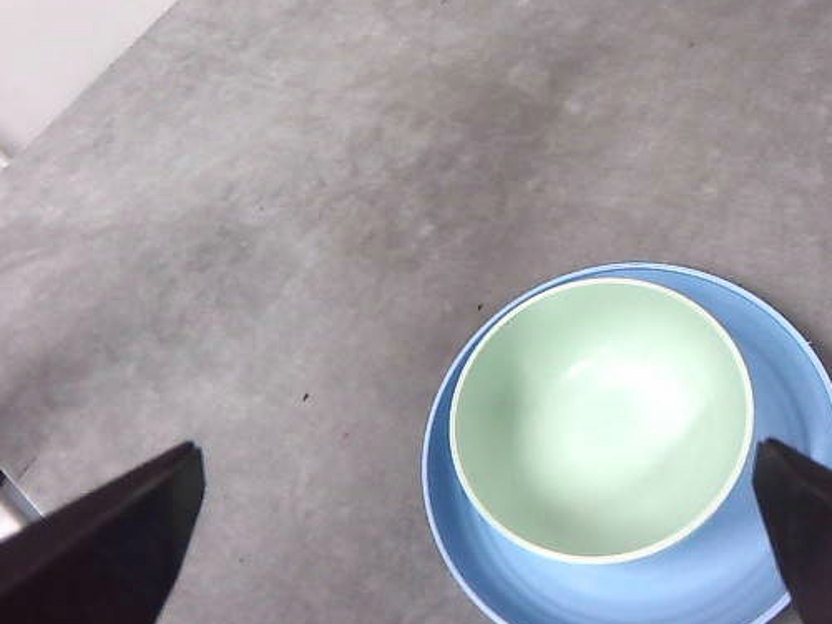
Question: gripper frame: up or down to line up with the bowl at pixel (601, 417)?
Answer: It's down in the gripper's frame.

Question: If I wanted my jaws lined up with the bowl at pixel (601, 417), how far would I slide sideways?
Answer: Looks like 2.5 in right.

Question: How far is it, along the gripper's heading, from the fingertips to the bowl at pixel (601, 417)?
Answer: Estimated 9.2 in.

